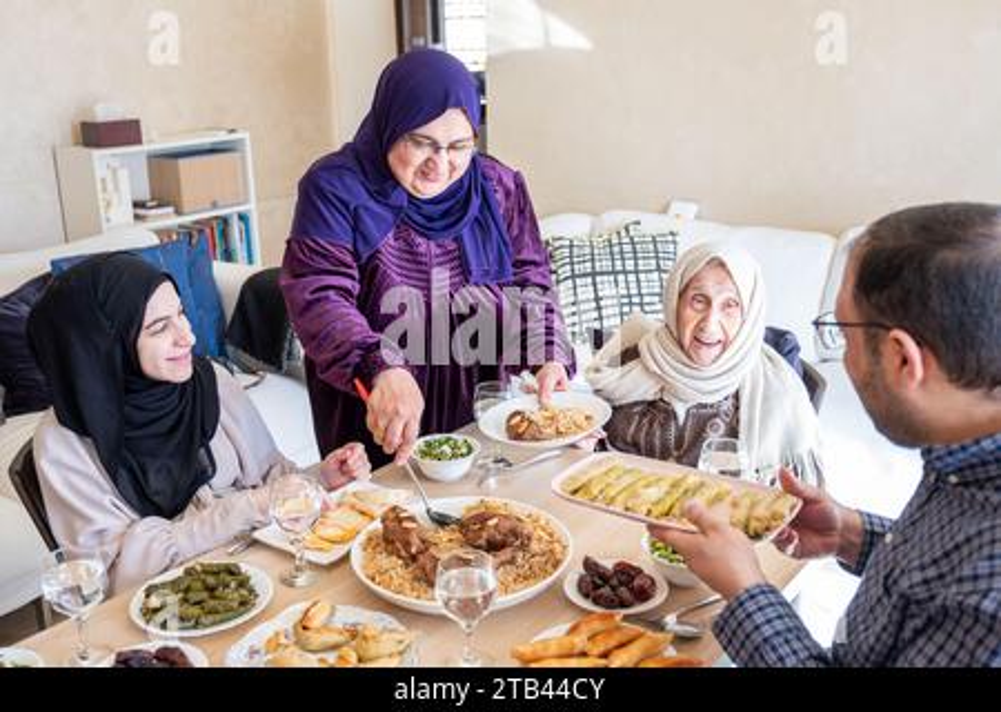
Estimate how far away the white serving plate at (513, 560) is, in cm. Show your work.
Edge pixels: (349, 562), (572, 548)
Physical size ≈ 34.0 cm
Size in pixels = sqrt((572 - 349)^2 + (562 - 548)^2) = 223 px
Focal length ≈ 940 px
Distance = focal length * physical size / size in pixels = 940 * 34.0 / 223 = 143.3 cm
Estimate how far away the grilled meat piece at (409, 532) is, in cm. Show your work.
Edge pixels: (384, 512), (423, 553)
Physical size ≈ 8.7 cm
Size in pixels = sqrt((423 - 384)^2 + (553 - 512)^2) = 57 px
Distance = focal length * physical size / size in pixels = 940 * 8.7 / 57 = 143.5 cm
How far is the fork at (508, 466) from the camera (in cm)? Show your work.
Edge pixels: (478, 483), (561, 449)
Physical size ≈ 17.6 cm
Size in pixels = sqrt((561 - 478)^2 + (483 - 449)^2) = 90 px
Distance = focal length * physical size / size in pixels = 940 * 17.6 / 90 = 183.8 cm
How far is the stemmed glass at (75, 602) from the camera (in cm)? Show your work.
Edge pixels: (77, 558), (77, 665)
Physical size ≈ 14.3 cm
Size in pixels = 665 - 558 = 107 px
Distance = focal length * physical size / size in pixels = 940 * 14.3 / 107 = 125.6 cm
